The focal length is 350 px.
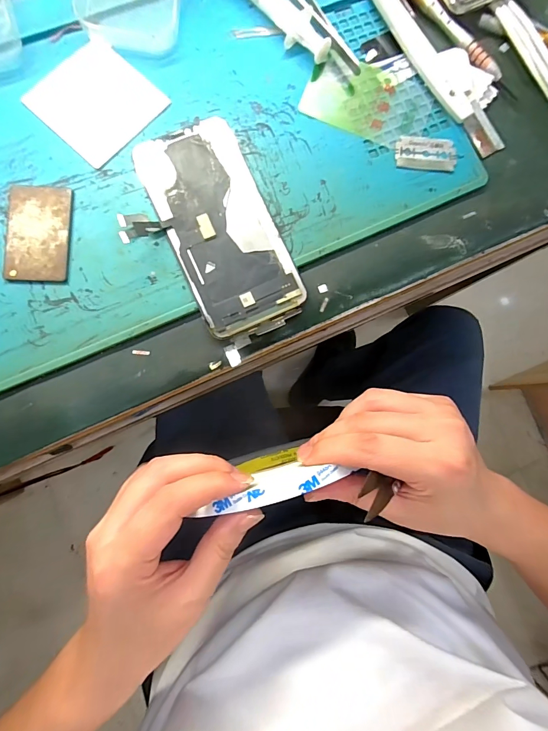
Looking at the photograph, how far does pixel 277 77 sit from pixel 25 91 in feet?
0.538

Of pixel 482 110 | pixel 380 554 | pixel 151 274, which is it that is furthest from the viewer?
pixel 380 554

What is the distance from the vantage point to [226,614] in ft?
0.968

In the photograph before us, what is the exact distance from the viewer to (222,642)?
276mm

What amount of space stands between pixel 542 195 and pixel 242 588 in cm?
38.3

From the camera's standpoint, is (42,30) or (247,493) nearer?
(247,493)

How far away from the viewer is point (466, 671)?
25.0cm

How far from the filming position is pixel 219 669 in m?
0.257

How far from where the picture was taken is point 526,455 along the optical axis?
3.290ft

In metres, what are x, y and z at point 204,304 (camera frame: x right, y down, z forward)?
(-0.043, -0.038, 0.220)

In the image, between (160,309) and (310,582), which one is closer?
(160,309)

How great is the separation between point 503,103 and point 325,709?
429 mm

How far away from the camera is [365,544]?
0.329 metres

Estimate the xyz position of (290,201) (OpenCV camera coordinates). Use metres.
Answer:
(0.011, -0.109, 0.234)

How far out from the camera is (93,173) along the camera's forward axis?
0.227 meters

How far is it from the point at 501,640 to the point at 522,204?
1.270 feet

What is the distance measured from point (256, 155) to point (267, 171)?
0.013 m

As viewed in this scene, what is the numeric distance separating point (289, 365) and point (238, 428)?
50.2 centimetres

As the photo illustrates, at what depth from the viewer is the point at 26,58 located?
0.228m

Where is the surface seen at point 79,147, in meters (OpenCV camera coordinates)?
(-0.124, -0.139, 0.225)

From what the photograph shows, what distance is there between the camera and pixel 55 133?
225 millimetres

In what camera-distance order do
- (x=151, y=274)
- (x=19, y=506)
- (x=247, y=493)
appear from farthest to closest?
1. (x=19, y=506)
2. (x=151, y=274)
3. (x=247, y=493)

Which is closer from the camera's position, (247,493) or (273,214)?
(247,493)
